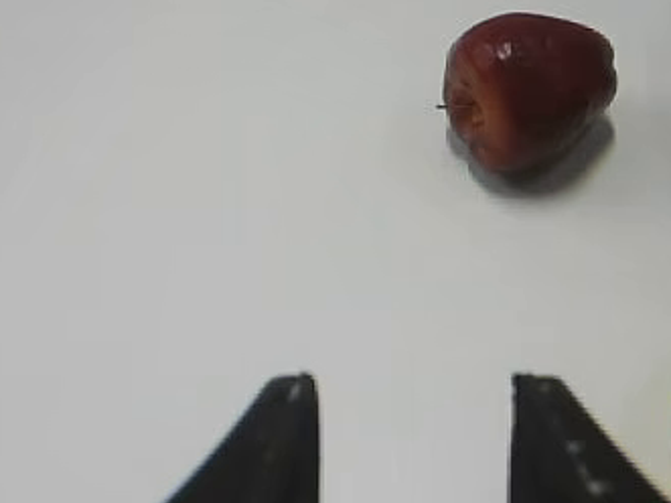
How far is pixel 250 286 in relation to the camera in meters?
0.427

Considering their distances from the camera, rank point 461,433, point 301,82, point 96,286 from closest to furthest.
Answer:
point 461,433
point 96,286
point 301,82

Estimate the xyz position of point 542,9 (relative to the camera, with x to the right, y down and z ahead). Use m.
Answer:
(0.112, -0.131, 0.527)

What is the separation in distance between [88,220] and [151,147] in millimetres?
50

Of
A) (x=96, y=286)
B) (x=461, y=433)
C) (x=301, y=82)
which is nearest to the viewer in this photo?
(x=461, y=433)

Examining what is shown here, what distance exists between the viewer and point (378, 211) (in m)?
0.446

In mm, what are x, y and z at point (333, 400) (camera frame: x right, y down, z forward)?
(-1, 58, 396)

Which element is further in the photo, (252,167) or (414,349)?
(252,167)

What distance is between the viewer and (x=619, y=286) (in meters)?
0.408

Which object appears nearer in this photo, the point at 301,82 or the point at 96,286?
the point at 96,286

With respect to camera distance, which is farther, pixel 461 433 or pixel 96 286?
pixel 96 286

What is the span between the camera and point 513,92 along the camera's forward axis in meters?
0.411

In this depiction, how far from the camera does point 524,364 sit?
0.389 metres

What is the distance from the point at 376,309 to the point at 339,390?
0.040 m

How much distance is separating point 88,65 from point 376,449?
270 millimetres

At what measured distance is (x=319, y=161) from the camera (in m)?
0.469

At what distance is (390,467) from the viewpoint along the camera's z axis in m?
0.370

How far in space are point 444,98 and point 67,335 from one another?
192 mm

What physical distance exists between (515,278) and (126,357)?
162 mm

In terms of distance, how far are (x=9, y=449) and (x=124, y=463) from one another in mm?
46

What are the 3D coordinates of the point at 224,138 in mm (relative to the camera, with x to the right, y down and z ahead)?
(-54, -55, 483)

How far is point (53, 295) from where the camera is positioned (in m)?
0.434

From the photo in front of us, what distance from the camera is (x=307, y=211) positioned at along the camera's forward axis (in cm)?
45.0
